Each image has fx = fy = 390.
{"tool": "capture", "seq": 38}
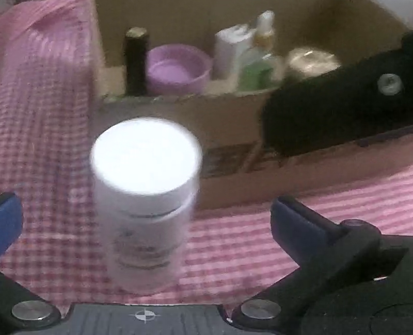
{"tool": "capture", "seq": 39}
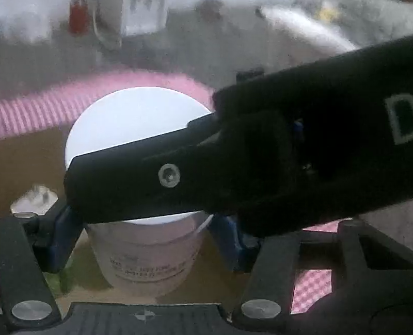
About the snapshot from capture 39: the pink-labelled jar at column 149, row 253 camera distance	5 inches
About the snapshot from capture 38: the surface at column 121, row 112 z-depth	7 inches
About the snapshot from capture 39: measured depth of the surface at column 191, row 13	77 inches
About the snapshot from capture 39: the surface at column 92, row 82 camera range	22 inches
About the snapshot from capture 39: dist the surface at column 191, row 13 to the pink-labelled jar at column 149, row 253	79 inches
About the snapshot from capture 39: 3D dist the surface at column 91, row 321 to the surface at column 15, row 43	64 inches
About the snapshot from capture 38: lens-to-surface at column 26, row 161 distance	11 inches
